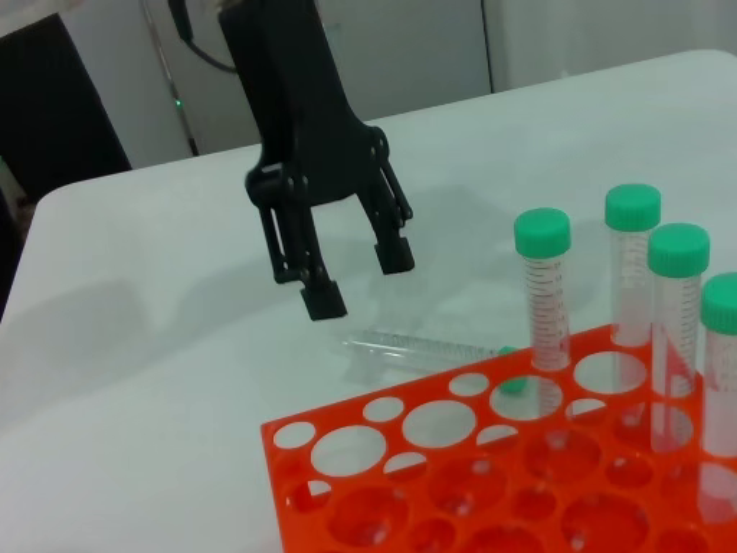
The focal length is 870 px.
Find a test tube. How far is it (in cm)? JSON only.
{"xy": [631, 205], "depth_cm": 33.1}
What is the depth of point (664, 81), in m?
0.759
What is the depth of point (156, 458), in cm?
43.6
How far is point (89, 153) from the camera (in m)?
1.345
